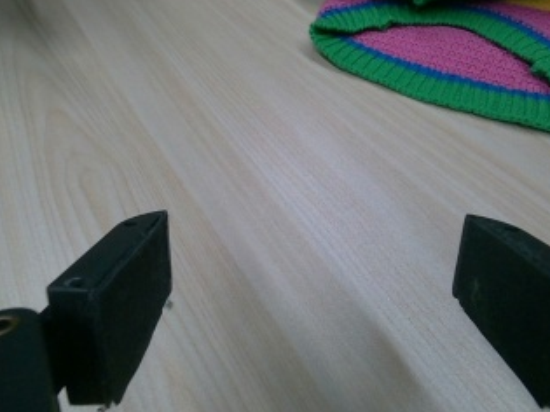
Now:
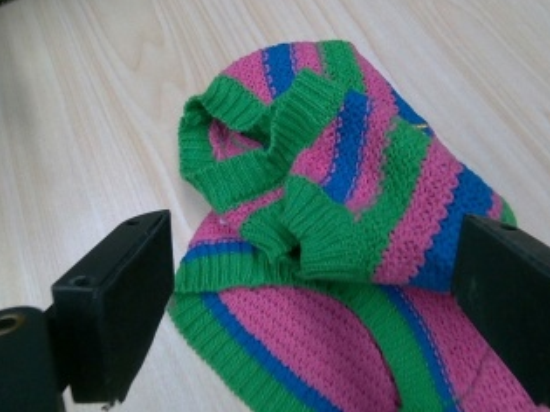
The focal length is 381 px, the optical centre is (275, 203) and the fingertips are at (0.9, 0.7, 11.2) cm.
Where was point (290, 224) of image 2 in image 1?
out of view
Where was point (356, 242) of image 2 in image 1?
out of view
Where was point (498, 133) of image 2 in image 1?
out of view
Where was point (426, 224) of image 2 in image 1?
out of view
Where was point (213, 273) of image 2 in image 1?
[347, 19]
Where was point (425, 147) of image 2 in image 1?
out of view
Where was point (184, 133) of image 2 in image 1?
out of view
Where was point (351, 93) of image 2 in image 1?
out of view
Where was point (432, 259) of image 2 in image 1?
out of view
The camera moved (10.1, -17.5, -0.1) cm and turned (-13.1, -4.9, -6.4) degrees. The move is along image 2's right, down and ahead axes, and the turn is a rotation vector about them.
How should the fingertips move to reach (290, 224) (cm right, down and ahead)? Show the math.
In image 1: out of view, so can't triangulate
Depth by eye: about 15.6 cm
Right of the camera = (x - centre x) * depth / focal length = (290 - 275) * 15.6 / 381 = 0.6 cm
Down from the camera = (y - centre y) * depth / focal length = (224 - 203) * 15.6 / 381 = 0.9 cm
Offset = (right, down, depth) - fingertips = (0.6, 0.9, 15.6) - (0.9, 0.7, 11.2) = (-0.3, 0.2, 4.4) cm
Is that point where the fingertips would close? no
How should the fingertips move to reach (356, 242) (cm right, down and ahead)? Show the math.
In image 1: out of view, so can't triangulate
Depth by eye: about 14.6 cm
Right of the camera = (x - centre x) * depth / focal length = (356 - 275) * 14.6 / 381 = 3.1 cm
Down from the camera = (y - centre y) * depth / focal length = (242 - 203) * 14.6 / 381 = 1.5 cm
Offset = (right, down, depth) - fingertips = (3.1, 1.5, 14.6) - (0.9, 0.7, 11.2) = (2.2, 0.8, 3.4) cm
Is that point where the fingertips would close? no
